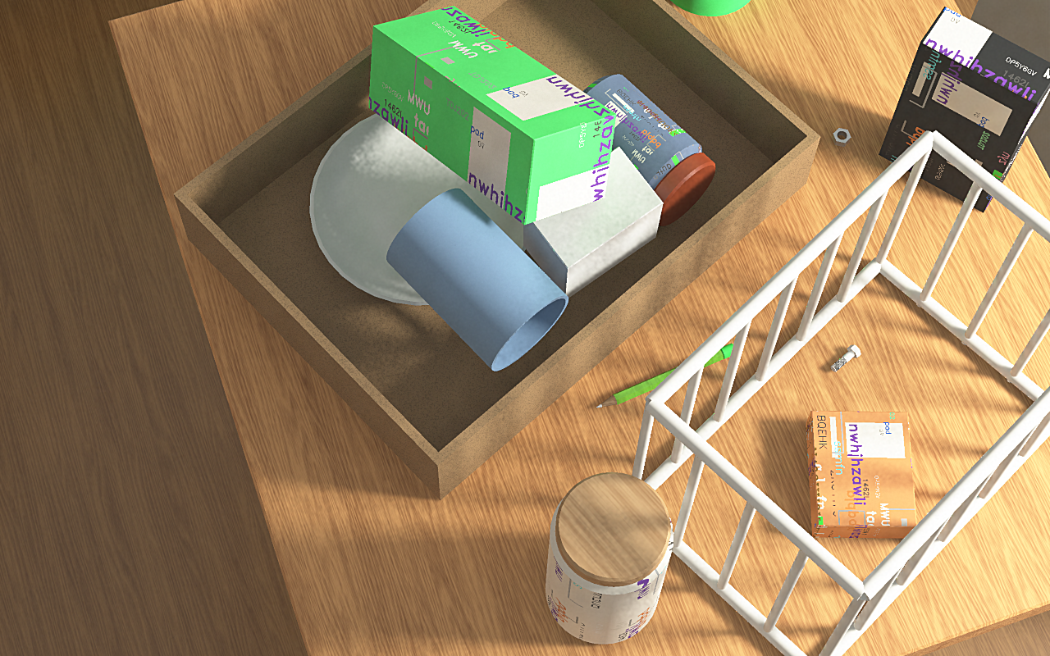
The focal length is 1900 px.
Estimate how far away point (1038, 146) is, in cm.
209.5
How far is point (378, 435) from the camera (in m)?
1.439
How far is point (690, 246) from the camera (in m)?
1.430
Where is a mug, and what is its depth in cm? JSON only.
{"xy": [477, 278], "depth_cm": 134.1}
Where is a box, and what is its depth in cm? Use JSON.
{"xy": [596, 230], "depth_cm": 138.6}
